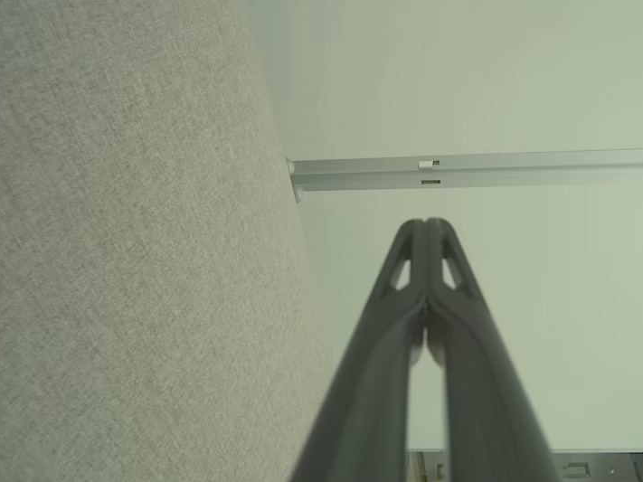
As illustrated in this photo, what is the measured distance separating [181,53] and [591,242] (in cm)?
70.0

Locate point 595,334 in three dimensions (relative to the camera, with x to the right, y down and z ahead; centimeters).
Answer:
(54.1, 19.0, 81.0)

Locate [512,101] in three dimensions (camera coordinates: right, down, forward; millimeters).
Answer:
(262, -193, 569)

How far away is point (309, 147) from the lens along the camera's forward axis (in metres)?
0.721

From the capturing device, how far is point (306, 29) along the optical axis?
0.596 m

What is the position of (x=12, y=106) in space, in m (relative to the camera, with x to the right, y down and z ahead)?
(-0.100, -0.044, 0.160)

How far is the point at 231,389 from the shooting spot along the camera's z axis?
0.962ft

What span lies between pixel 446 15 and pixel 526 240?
15.71 inches

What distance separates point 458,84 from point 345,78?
16.0 cm

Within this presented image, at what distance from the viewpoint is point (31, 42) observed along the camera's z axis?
16.6cm

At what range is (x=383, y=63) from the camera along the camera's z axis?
591mm

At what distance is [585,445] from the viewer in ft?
3.400

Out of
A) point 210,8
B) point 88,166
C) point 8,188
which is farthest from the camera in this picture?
point 210,8

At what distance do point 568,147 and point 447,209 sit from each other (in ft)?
0.717

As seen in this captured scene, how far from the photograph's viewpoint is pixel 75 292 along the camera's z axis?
0.186 meters

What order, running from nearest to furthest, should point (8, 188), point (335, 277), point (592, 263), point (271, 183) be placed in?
point (8, 188)
point (271, 183)
point (592, 263)
point (335, 277)

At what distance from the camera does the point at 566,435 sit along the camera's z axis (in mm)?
1026

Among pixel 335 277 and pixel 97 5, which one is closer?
pixel 97 5

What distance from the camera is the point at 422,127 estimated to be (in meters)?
0.636

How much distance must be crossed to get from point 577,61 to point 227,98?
18.32 inches

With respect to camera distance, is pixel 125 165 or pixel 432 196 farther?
pixel 432 196

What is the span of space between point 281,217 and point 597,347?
780 millimetres

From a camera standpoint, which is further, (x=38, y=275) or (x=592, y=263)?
(x=592, y=263)
